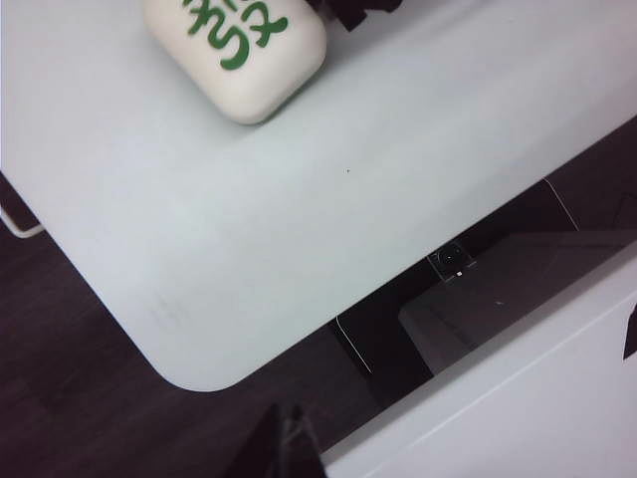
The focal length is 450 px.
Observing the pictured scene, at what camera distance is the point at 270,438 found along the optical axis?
84mm

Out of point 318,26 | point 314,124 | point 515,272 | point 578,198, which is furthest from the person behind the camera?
point 578,198

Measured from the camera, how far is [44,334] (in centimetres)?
100.2

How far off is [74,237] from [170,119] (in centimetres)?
11.6

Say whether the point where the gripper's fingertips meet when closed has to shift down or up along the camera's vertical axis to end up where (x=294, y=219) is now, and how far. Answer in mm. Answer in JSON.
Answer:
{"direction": "up", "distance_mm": 54}

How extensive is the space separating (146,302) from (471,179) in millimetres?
272

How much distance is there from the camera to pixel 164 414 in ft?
3.416

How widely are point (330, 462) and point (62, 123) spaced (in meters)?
0.308

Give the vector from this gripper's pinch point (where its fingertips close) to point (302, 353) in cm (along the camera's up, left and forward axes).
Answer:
(-22.2, 4.8, 94.5)

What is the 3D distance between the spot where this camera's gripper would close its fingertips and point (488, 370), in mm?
234

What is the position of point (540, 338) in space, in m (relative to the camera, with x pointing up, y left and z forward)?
(-0.063, -0.138, 0.294)

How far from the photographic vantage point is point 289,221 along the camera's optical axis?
35.3 centimetres

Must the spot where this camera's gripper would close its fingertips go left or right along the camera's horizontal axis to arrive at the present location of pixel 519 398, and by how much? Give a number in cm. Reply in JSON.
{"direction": "right", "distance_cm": 13.4}

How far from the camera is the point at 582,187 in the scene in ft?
3.174

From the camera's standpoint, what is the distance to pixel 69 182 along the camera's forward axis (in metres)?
0.340

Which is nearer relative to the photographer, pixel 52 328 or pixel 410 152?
pixel 410 152

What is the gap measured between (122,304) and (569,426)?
0.332 m

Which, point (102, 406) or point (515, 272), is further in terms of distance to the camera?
point (102, 406)

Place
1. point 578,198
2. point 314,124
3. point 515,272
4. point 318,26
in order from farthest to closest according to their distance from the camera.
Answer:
1. point 578,198
2. point 515,272
3. point 314,124
4. point 318,26

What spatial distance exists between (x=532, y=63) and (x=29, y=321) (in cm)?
108.5

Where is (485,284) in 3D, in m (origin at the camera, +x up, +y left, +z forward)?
(-0.071, -0.256, 0.733)

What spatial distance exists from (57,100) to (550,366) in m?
0.392

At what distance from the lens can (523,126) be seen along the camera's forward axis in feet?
1.172

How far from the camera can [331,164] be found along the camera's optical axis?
35.1cm

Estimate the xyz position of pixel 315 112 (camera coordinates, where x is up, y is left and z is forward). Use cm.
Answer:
(9.8, 0.9, 34.6)

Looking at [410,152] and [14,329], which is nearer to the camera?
[410,152]

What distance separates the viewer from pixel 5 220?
0.366m
